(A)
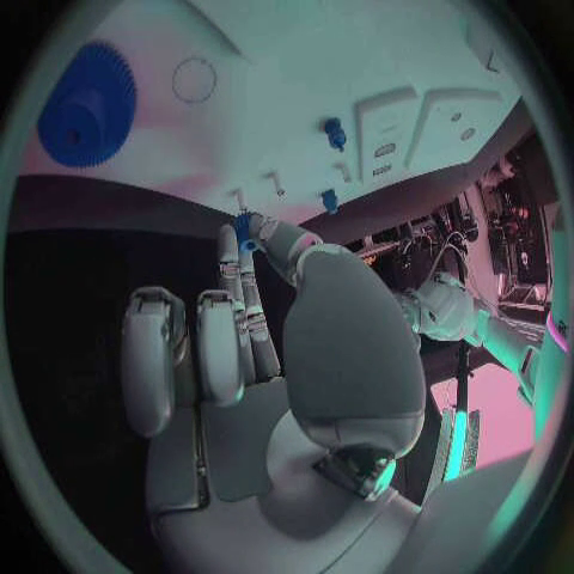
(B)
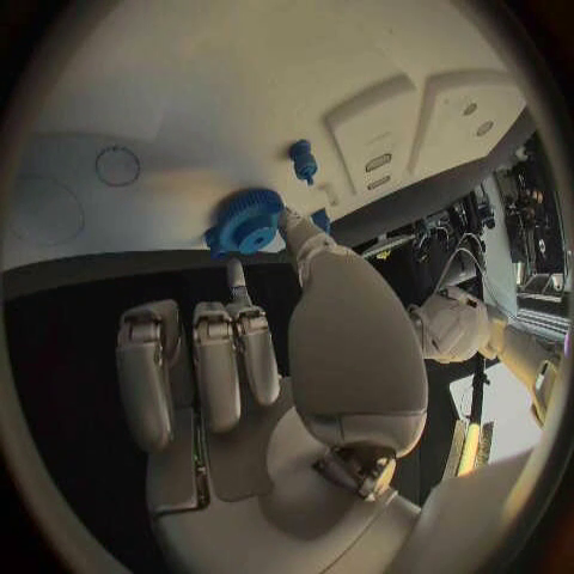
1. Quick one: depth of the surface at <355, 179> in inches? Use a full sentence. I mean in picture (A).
The depth at the surface at <355, 179> is 7.4 in.
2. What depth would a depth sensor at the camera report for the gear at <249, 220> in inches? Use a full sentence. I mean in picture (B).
The gear at <249, 220> is at a depth of 4.8 in.
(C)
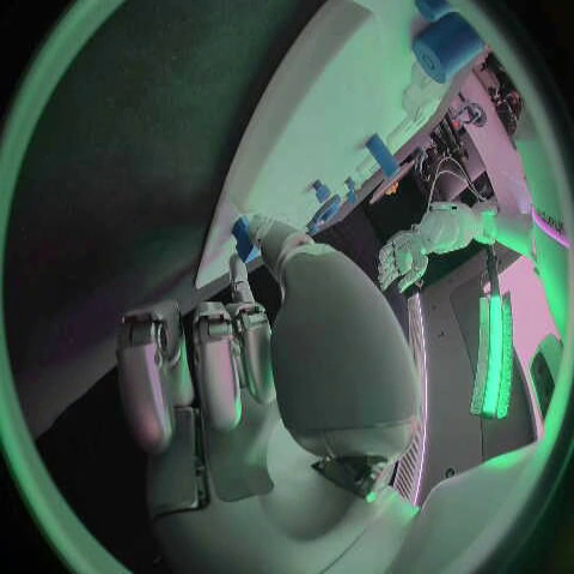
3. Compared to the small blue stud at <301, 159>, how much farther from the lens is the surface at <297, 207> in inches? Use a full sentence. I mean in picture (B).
The offset in depth of the surface at <297, 207> relative to the small blue stud at <301, 159> is 3.2 in.
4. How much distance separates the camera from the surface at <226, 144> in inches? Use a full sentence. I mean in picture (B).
Measured from the camera, the surface at <226, 144> is 2.7 in away.
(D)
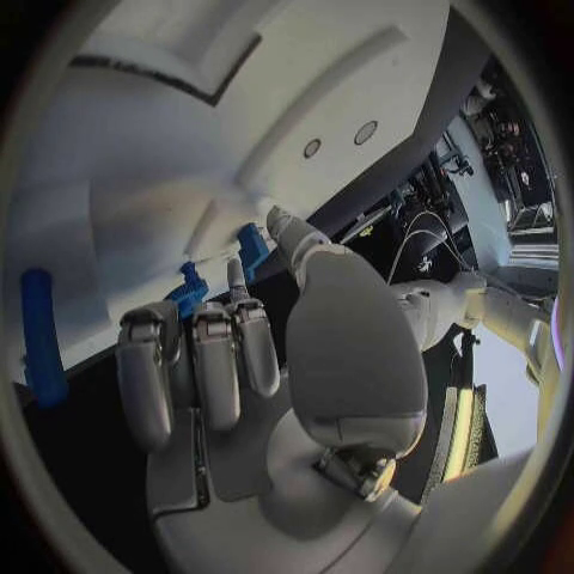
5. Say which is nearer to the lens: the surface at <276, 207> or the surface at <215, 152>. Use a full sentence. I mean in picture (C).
Of the surface at <276, 207> and the surface at <215, 152>, the one in front from the camera's view is the surface at <215, 152>.
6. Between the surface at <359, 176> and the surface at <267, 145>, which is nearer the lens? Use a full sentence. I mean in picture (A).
Looking at the surface at <267, 145> and the surface at <359, 176>, the camera sits closer to the surface at <267, 145>.
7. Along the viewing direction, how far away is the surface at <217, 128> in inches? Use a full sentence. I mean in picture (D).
Seen from the camera, the surface at <217, 128> lies at a depth of 2.0 in.
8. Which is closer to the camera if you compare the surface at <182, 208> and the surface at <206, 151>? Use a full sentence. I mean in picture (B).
Between the surface at <182, 208> and the surface at <206, 151>, the one closer to the camera is the surface at <206, 151>.
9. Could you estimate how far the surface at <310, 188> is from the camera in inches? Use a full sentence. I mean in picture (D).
The camera sees the surface at <310, 188> at a depth of 5.5 in.
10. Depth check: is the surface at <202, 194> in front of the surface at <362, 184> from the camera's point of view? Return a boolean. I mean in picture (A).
True
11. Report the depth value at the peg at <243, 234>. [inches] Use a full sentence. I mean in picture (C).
The photo places the peg at <243, 234> at a depth of 4.8 in.
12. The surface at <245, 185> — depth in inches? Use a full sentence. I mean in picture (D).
By my estimate, the surface at <245, 185> is 3.5 in from the camera.
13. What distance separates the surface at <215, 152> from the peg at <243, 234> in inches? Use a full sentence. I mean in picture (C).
The distance separating the surface at <215, 152> and the peg at <243, 234> is roughly 2.4 in.
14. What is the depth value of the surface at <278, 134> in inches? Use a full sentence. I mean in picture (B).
The distance between the lens and the surface at <278, 134> is 2.9 in.
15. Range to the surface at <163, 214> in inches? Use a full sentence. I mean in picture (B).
From where the picture was taken, the surface at <163, 214> is about 3.7 in away.
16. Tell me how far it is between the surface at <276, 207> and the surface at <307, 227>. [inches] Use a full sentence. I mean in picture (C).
Going straight from the surface at <276, 207> to the surface at <307, 227> covers 7.3 in.
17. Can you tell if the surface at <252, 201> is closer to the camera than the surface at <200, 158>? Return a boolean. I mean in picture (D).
False
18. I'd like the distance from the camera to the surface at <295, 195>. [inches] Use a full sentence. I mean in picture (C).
Seen from the camera, the surface at <295, 195> lies at a depth of 5.5 in.
